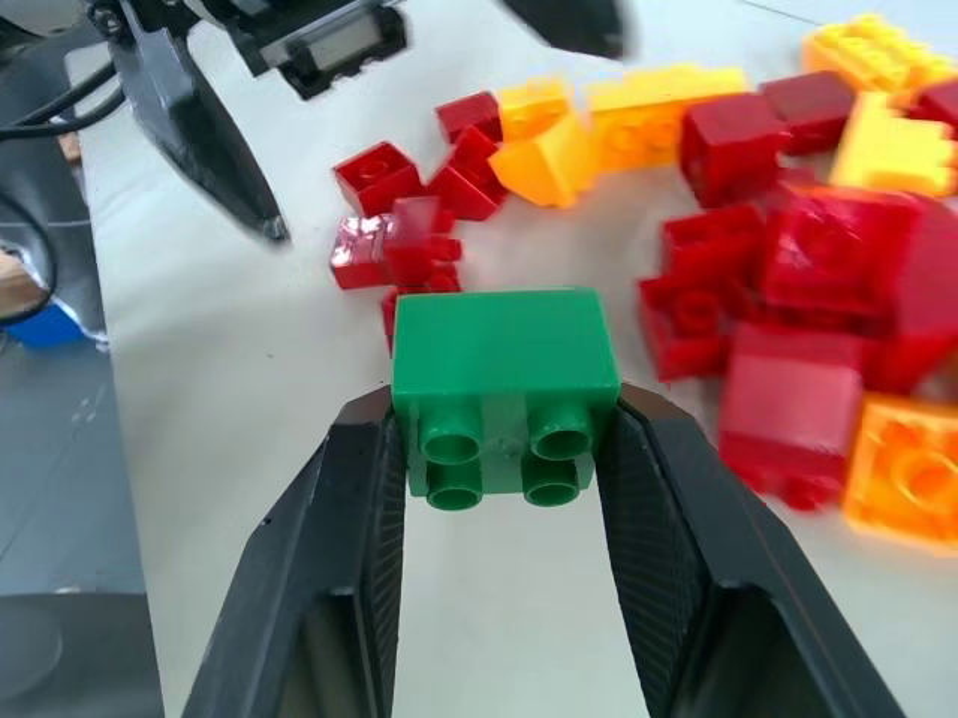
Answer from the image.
The green block at (505, 376) has a width of 1.3 inches.
